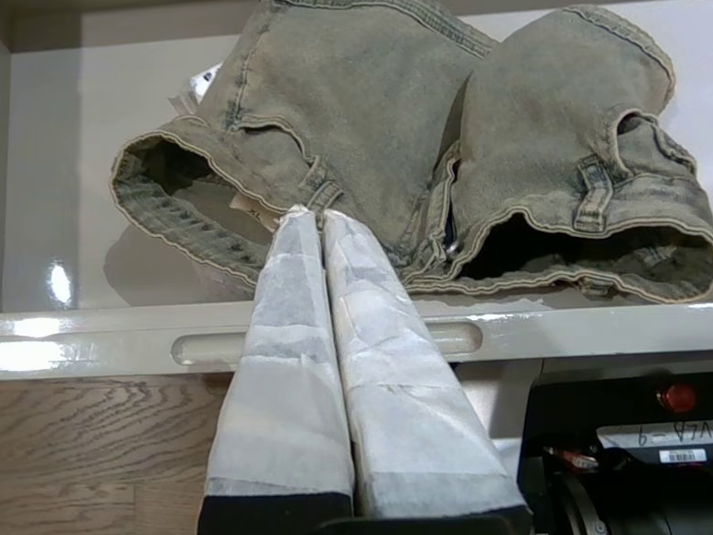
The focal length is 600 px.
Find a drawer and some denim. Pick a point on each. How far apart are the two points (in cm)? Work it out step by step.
Drawer: pixel (40, 27), depth: about 47.4 cm
Denim: pixel (487, 147), depth: about 34.3 cm
Offset across the image: about 33.2 cm
Depth offset = 47.4 - 34.3 = 13.1 cm
Straight-line distance = sqrt(offset across the image^2 + depth offset^2) = sqrt(33.2^2 + 13.1^2) = 35.7 cm
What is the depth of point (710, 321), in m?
0.217
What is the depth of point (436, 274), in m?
0.278
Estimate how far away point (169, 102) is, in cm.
45.7
